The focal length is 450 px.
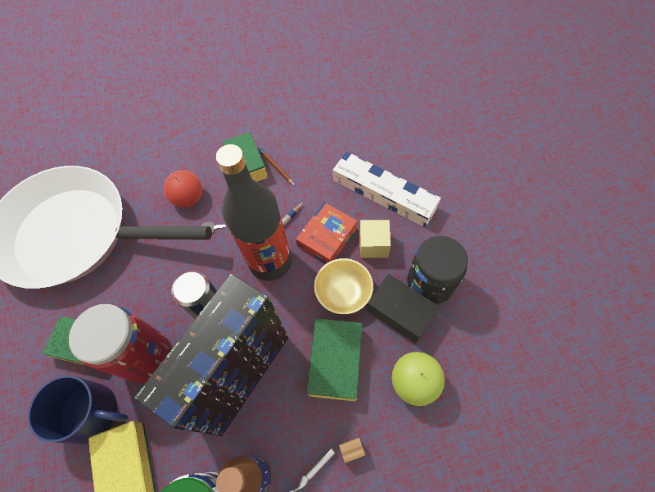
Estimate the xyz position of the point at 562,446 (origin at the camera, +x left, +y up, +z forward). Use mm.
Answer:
(-336, -286, 637)

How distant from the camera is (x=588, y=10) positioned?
1.013 meters

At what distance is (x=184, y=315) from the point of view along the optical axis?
2.434ft

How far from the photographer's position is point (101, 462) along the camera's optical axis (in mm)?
617

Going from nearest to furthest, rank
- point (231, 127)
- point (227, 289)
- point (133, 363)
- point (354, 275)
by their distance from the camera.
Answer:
1. point (227, 289)
2. point (133, 363)
3. point (354, 275)
4. point (231, 127)

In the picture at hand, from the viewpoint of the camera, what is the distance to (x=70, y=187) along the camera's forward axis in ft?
2.781

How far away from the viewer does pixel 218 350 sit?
1.667ft

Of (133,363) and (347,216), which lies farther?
(347,216)

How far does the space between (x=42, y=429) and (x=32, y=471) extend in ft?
0.276

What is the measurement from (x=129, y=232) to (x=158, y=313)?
0.146m

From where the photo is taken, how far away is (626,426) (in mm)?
645

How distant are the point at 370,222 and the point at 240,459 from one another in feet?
1.324

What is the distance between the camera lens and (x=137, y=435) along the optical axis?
0.636 metres

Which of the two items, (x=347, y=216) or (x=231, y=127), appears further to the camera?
(x=231, y=127)

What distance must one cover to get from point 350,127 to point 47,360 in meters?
0.674

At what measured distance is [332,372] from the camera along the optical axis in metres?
0.661

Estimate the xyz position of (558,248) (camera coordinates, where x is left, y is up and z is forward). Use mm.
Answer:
(-398, -4, 768)

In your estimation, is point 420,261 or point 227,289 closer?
point 227,289

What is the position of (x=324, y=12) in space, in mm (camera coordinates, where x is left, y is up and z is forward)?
(7, 544, 1043)

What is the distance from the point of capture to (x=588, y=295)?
73.0 cm

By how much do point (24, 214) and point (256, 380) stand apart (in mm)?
546

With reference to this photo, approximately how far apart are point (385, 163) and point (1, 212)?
704 mm

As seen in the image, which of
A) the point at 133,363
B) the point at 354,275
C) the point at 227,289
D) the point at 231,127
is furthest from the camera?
the point at 231,127
